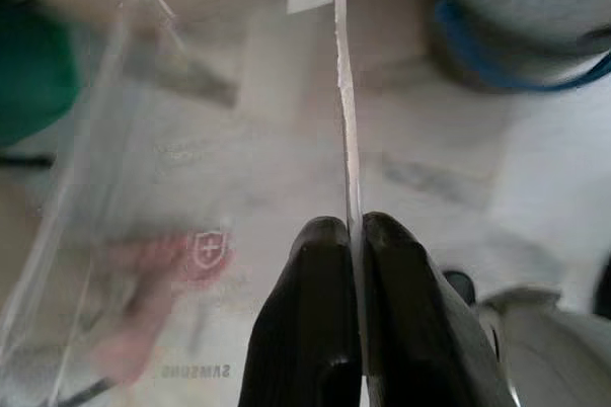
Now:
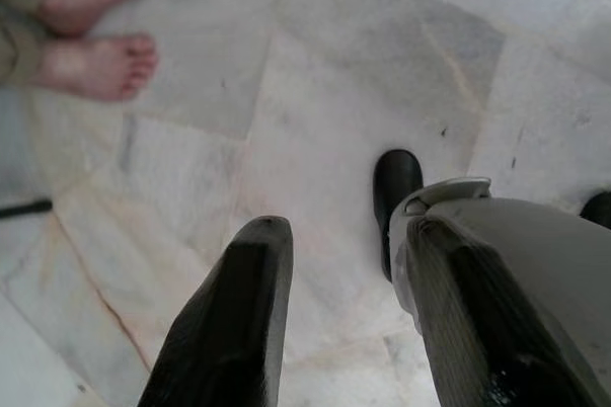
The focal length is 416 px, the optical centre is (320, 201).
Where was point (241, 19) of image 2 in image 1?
hidden
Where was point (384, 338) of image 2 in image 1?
out of view
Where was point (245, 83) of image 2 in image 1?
hidden
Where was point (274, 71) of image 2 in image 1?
hidden
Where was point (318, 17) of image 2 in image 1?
hidden
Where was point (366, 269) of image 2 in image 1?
out of view
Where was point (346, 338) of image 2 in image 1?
out of view
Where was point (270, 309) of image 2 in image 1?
on the gripper
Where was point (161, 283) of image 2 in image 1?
out of view
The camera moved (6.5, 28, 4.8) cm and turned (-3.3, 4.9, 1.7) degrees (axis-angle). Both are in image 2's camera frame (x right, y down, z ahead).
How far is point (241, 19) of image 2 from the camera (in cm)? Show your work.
In image 1: hidden, so can't triangulate
Depth by eye ~ 61.6 cm
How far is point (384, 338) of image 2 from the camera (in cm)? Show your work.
In image 1: out of view, so can't triangulate
Depth by eye ~ 64.0 cm
